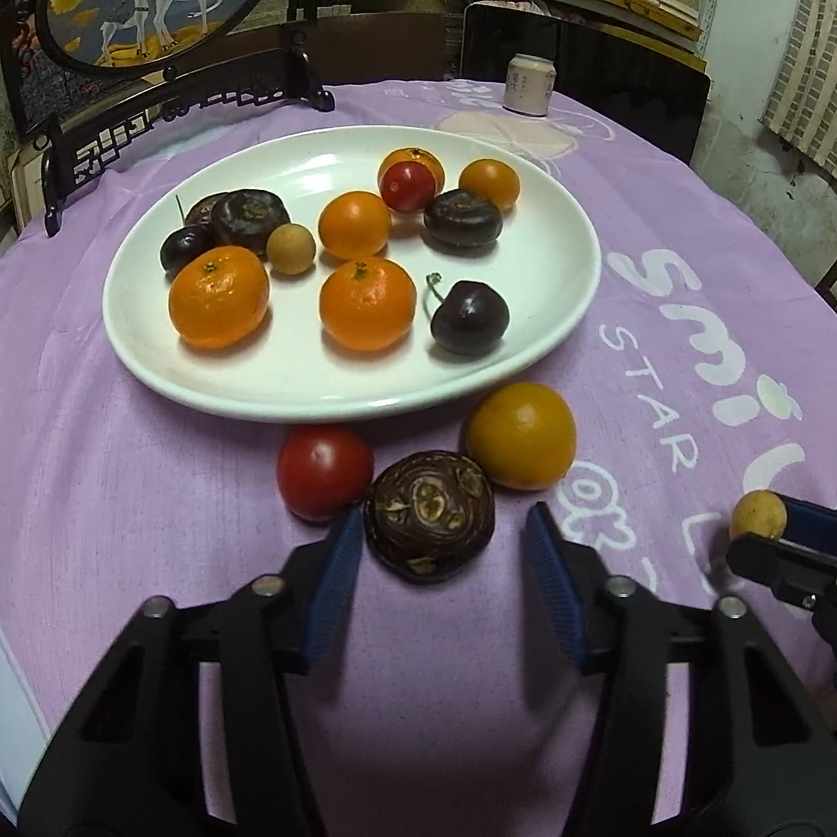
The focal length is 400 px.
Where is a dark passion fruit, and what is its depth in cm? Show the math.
Pixel: (430, 504)
Endpoints: (379, 558), (480, 469)
Size in pixels = sqrt((480 - 379)**2 + (558 - 469)**2) = 135 px
Real size ~ 4.0 cm
Distance from the camera = focal length * real size / size in pixels = 400 * 4.0 / 135 = 11.9 cm
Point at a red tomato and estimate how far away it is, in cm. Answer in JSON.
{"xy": [326, 466], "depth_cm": 10.9}
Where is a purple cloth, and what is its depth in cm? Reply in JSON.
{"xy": [709, 379], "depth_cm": 17.5}
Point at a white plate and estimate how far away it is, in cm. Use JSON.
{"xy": [545, 259], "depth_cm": 19.1}
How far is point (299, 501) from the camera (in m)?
0.107
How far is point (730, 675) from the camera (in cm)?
4.3
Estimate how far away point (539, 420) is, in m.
0.117
